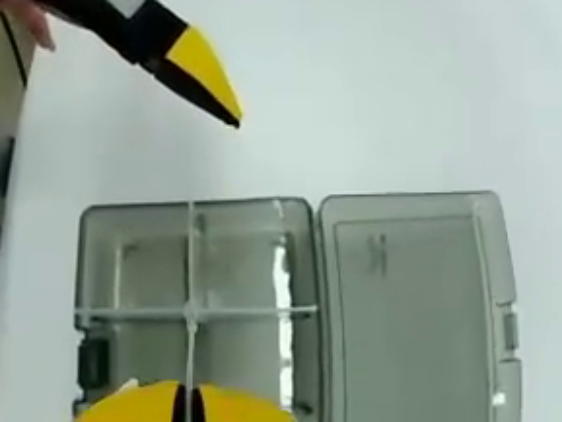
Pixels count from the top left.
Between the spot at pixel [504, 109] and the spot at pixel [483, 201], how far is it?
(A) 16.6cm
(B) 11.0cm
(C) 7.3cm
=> (B)
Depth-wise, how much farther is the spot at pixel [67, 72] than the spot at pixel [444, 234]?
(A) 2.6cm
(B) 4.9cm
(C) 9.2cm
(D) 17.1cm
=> (B)
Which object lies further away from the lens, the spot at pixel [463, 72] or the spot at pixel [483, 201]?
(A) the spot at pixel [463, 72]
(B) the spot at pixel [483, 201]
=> (A)
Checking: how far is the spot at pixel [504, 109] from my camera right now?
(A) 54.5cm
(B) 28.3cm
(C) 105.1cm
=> (B)
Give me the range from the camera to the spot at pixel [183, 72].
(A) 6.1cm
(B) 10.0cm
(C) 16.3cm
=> (C)
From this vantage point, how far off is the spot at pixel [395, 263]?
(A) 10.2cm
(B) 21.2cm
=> (B)
